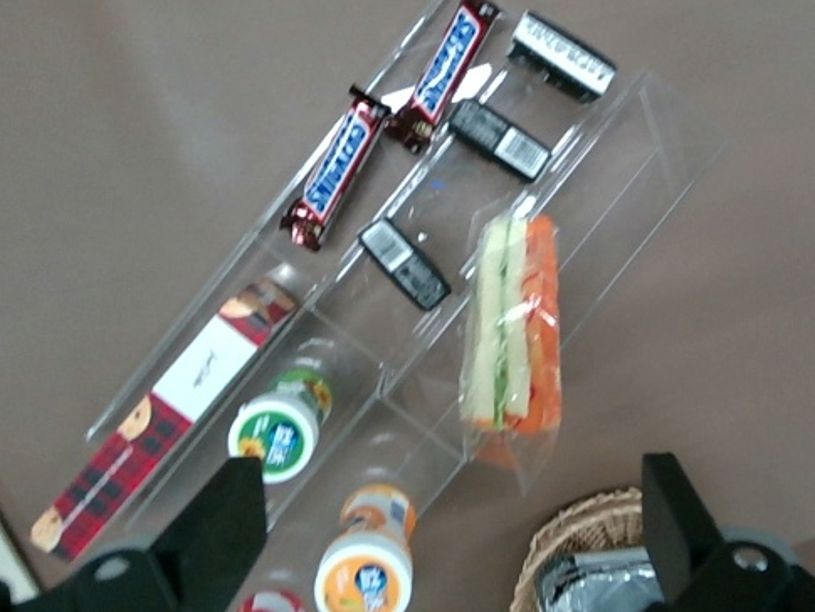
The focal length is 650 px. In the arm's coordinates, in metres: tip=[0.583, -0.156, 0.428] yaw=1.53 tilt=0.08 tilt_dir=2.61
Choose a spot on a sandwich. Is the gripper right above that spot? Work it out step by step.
Sandwich: at (511, 327)
Where the gripper would land: (471, 302)
Offset right in the image ≈ 0.023 m
Offset up in the image ≈ -0.011 m
Image right, in the arm's axes = (cos(yaw), sin(yaw)) = (cos(1.53), sin(1.53)) = (0.041, 0.999)
Image up, in the arm's axes = (-sin(yaw), cos(yaw)) = (-0.999, 0.041)
Move = offset right * image right + offset up * image up = 0.023 * (0.041, 0.999) + (-0.011) * (-0.999, 0.041) = (0.012, 0.023) m
Target = tip + move = (0.583, -0.156) + (0.012, 0.023) = (0.595, -0.133) m
Distance to move = sqrt(0.012^2 + 0.023^2) = 0.026 m
Lined up (within 0.02 m)? 0.026 >= 0.02, so no
